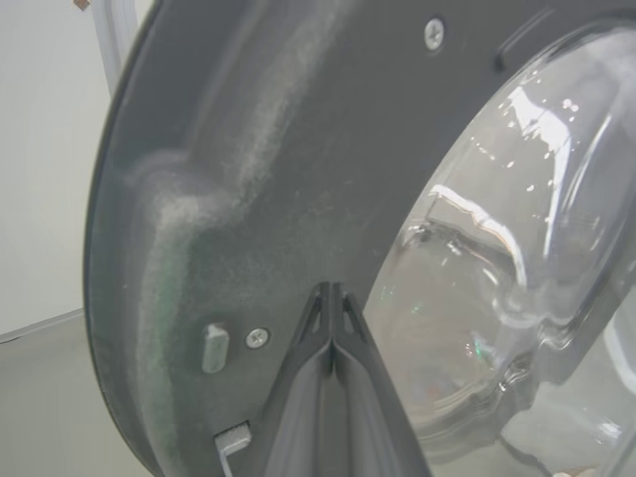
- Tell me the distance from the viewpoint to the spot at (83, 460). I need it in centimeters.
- 51.6 cm
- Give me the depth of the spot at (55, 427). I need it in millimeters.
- 554 mm
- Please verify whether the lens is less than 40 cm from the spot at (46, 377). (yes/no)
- No
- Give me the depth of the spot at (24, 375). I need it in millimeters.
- 622 mm
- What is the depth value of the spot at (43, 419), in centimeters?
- 56.3 cm
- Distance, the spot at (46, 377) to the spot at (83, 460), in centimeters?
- 20.1 cm
